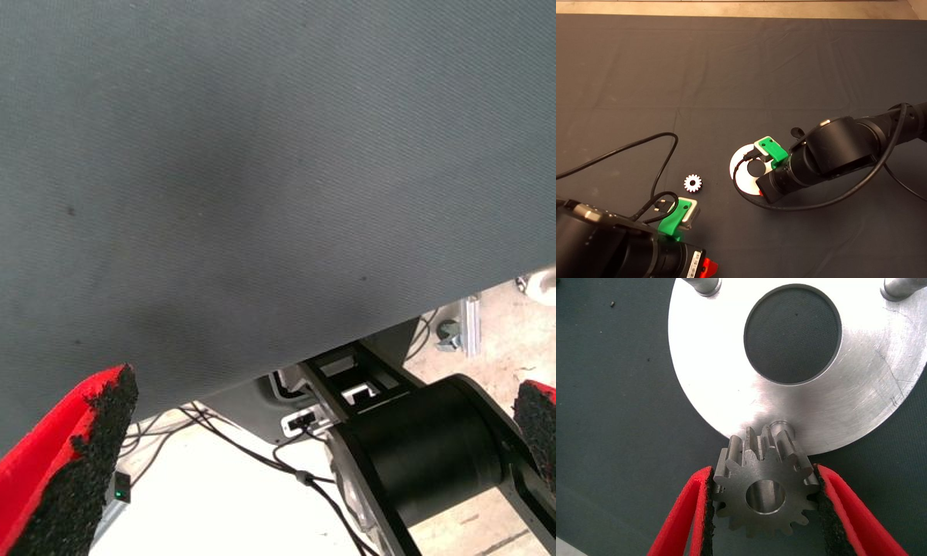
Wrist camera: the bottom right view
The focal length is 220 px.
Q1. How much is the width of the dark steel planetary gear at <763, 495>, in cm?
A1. ~3.8 centimetres

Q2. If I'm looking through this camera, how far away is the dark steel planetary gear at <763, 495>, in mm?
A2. ~92 millimetres

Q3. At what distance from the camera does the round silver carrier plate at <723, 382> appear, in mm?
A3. ~132 millimetres

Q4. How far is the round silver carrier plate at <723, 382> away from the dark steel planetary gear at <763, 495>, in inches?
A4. ~2.8 inches

